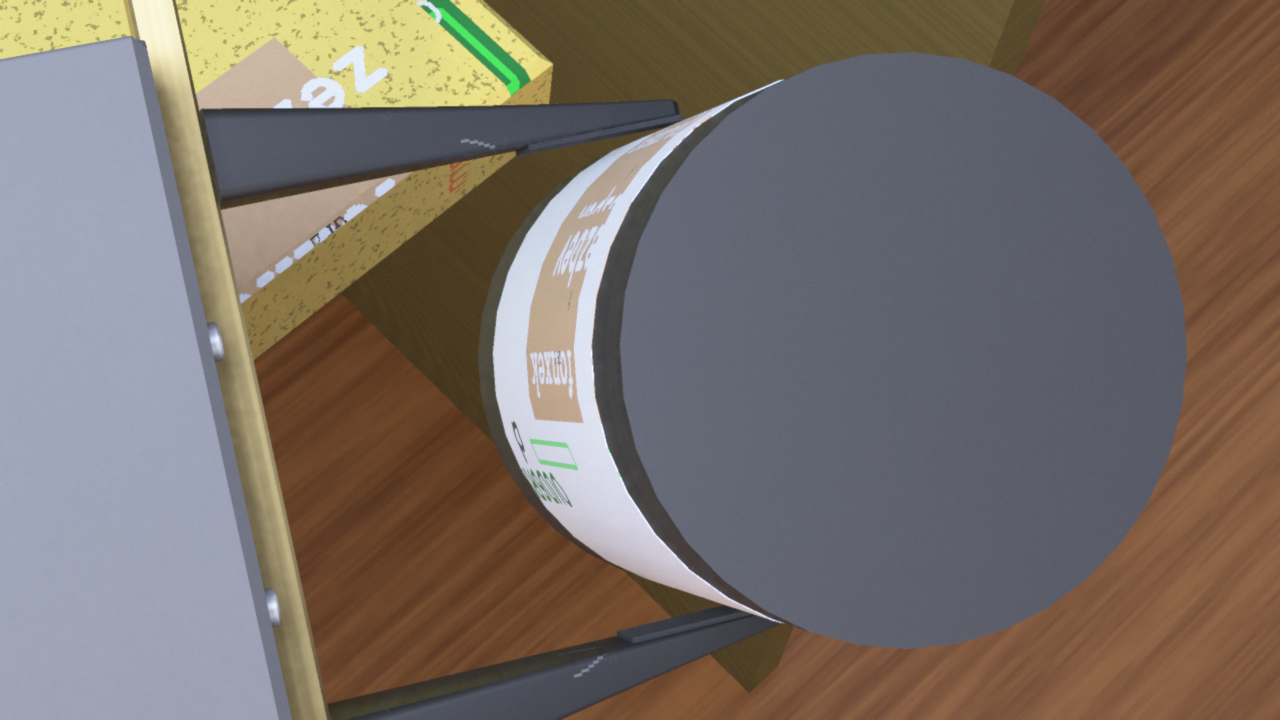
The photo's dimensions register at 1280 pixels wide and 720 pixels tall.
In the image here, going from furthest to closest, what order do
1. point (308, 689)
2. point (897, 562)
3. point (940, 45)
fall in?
point (940, 45) → point (308, 689) → point (897, 562)

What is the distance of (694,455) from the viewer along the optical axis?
0.908 ft

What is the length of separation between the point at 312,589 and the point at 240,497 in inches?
35.79

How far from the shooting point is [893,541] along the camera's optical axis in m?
0.282

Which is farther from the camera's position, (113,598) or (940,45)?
(940,45)

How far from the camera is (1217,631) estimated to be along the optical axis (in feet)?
4.068

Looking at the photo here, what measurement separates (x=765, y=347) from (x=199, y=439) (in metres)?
0.074

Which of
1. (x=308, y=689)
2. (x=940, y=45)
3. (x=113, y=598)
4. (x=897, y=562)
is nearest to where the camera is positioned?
(x=897, y=562)

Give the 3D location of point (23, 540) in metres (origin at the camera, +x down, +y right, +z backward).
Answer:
(0.022, -0.074, -0.303)

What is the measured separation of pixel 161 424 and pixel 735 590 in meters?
0.076

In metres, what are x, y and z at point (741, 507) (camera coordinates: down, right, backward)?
(0.016, 0.011, -0.278)

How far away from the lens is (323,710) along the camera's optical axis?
33.0 cm

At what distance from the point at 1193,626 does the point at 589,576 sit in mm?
299

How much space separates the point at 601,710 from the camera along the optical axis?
1193 mm

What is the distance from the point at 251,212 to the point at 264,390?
2.537ft

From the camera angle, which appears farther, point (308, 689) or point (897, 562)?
point (308, 689)

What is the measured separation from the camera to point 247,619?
30.8 cm

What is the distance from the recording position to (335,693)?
118.5cm

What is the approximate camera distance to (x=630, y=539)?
31.1 cm

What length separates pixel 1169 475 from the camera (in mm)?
1277

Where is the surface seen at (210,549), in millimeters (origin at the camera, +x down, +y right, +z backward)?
(23, -52, -308)

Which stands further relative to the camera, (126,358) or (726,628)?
(726,628)

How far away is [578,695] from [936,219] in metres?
0.090
